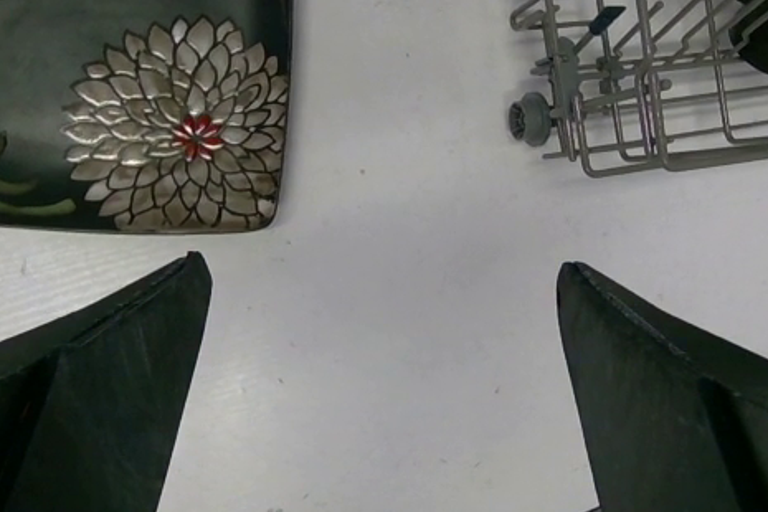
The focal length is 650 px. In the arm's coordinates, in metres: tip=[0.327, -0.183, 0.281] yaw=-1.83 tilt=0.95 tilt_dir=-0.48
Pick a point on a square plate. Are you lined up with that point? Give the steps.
Square plate: at (96, 43)
Where the gripper would land if lowered vertically: (272, 236)
Offset right in the picture ≈ -0.103 m
Offset up in the picture ≈ 0.110 m
Picture right, in the arm's axes = (cos(yaw), sin(yaw)) = (cos(-1.83), sin(-1.83)) = (-0.256, -0.967)
Picture up, in the arm's axes = (-sin(yaw), cos(yaw)) = (0.967, -0.256)
Move = offset right × picture right + offset up × picture up = -0.103 × (-0.256, -0.967) + 0.110 × (0.967, -0.256) = (0.133, 0.071) m
New position = tip + move = (0.327, -0.183) + (0.133, 0.071) = (0.460, -0.112) m
Length of the move = √(0.133² + 0.071²) = 0.151 m
Lined up (within 0.02 m)? 0.151 ≥ 0.02, so no
